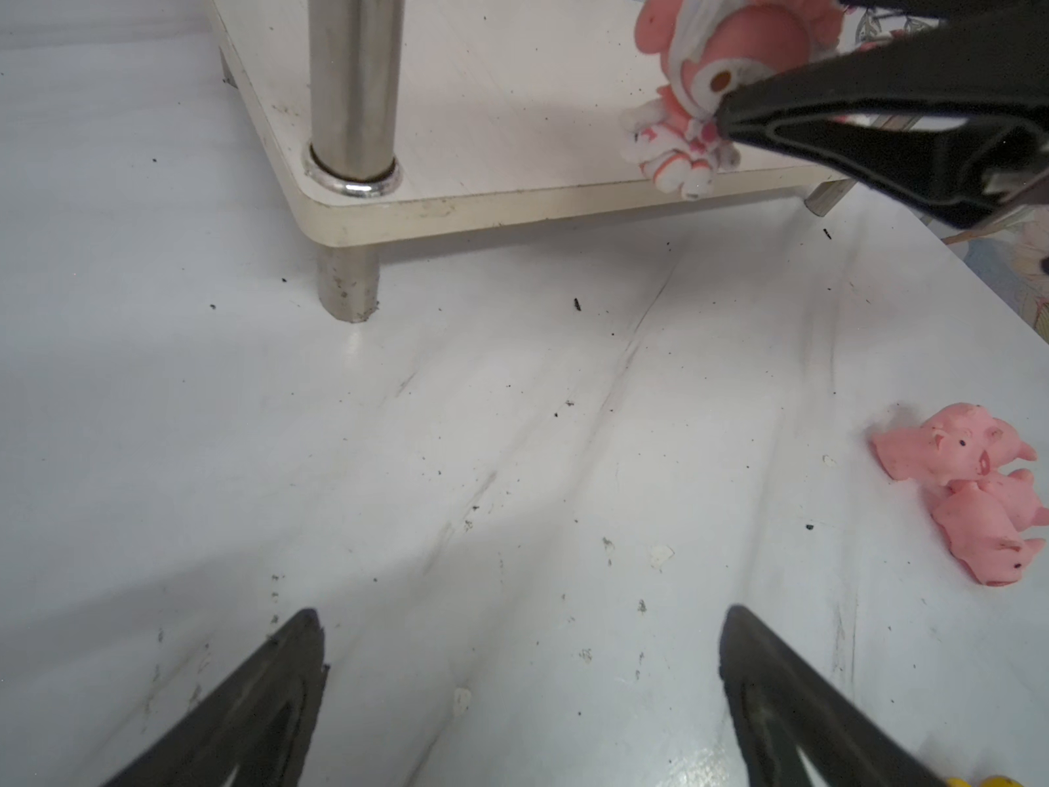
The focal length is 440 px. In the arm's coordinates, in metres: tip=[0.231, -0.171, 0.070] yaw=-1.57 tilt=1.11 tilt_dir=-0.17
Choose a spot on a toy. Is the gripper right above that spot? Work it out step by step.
Toy: at (973, 520)
Spot straight below the gripper: (455, 664)
Error right in the image: about 0.280 m
Error up in the image: about 0.068 m
Image right, in the arm's axes = (cos(yaw), sin(yaw)) = (cos(-1.57), sin(-1.57)) = (0.001, -1.000)
Image up, in the arm's axes = (-sin(yaw), cos(yaw)) = (1.000, 0.001)
Move = error right * image right + error up * image up = 0.280 * (0.001, -1.000) + 0.068 * (1.000, 0.001) = (0.068, -0.280) m
Goal = tip + move = (0.231, -0.171) + (0.068, -0.280) = (0.299, -0.451) m
Distance to move = sqrt(0.068^2 + (-0.280)^2) = 0.288 m
Lined up (within 0.02 m)? 0.288 >= 0.02, so no
